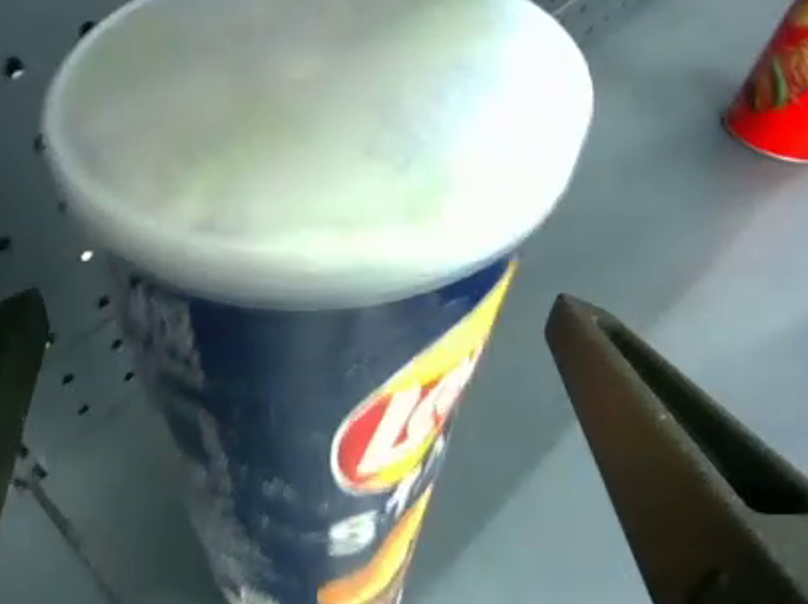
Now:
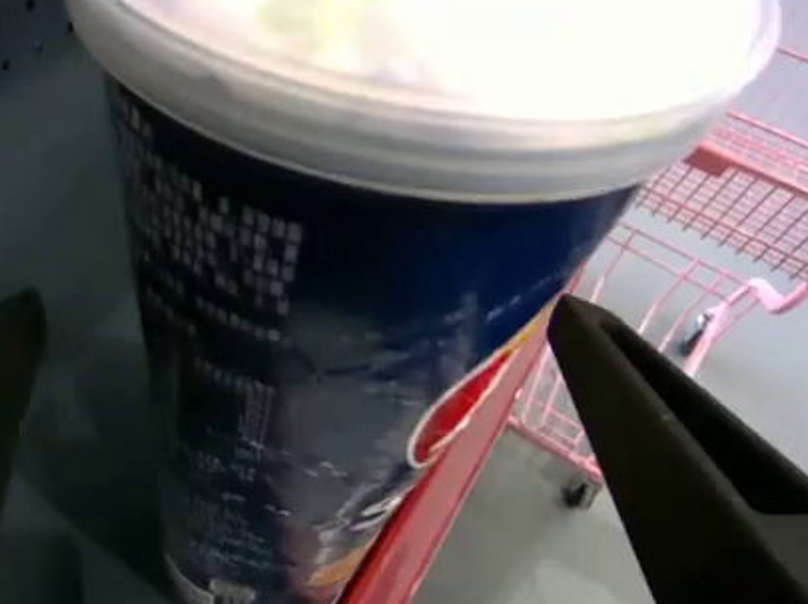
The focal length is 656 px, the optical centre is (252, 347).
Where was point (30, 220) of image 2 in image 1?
hidden
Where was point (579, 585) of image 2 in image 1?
out of view
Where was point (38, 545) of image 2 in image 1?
out of view
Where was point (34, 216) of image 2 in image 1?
hidden
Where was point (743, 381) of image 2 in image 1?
out of view
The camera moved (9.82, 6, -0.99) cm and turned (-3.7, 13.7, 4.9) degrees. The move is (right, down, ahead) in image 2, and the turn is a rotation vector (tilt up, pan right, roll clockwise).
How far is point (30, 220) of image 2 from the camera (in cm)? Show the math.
Same point in image 1: hidden, so can't triangulate
Estimated depth ≈ 31.8 cm
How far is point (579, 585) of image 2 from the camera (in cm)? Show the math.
Same point in image 1: out of view, so can't triangulate
Estimated depth ≈ 115.0 cm
